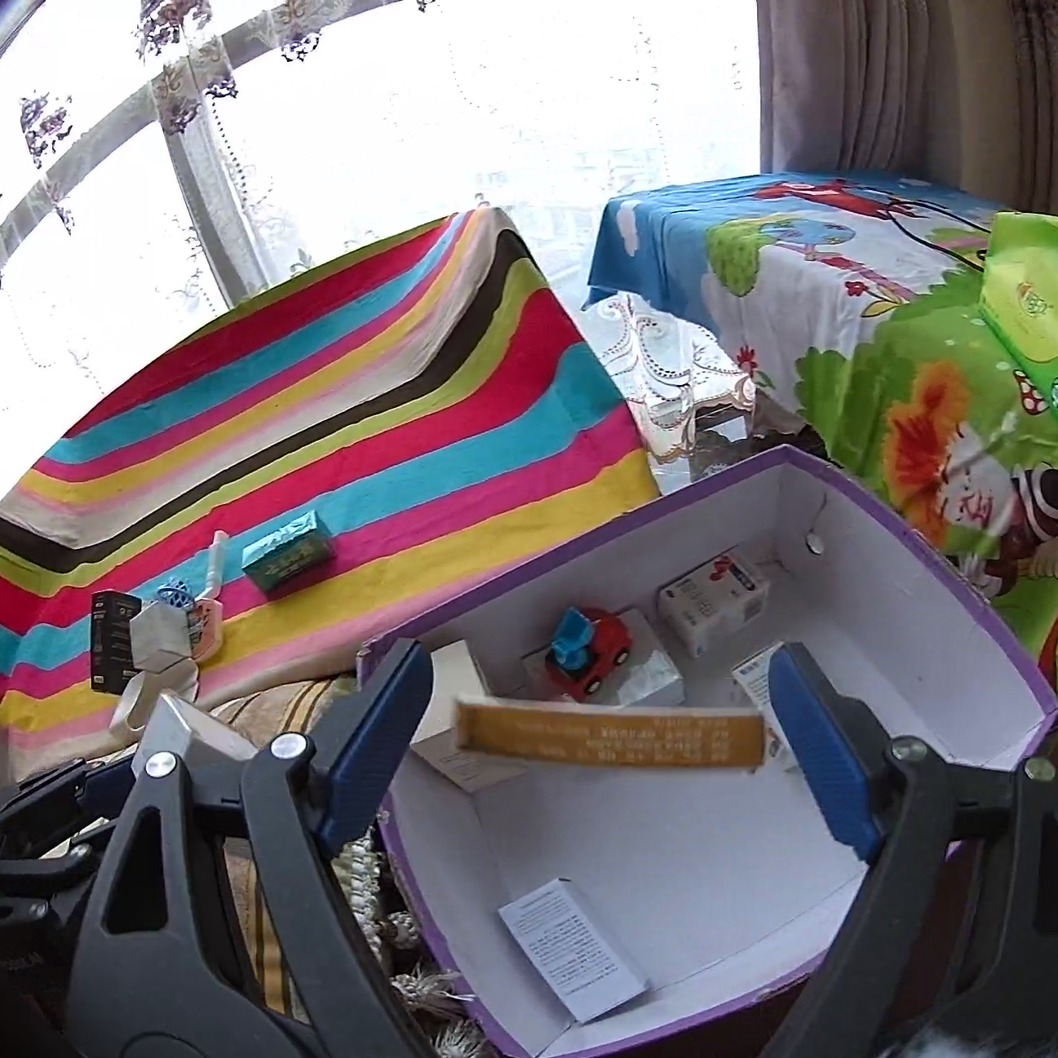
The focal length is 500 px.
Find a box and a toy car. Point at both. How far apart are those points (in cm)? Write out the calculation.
Box: pixel (723, 594), depth: about 32.8 cm
Toy car: pixel (591, 642), depth: about 29.1 cm
Offset in the image plane: about 9.0 cm
Depth offset = 32.8 - 29.1 = 3.7 cm
Total distance = sqrt(offset in the image plane^2 + depth offset^2) = sqrt(9.0^2 + 3.7^2) = 9.7 cm
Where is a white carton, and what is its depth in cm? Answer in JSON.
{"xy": [473, 771], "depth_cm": 26.8}
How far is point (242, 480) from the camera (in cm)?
44.1
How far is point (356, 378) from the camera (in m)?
0.538
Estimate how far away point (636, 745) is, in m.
0.097
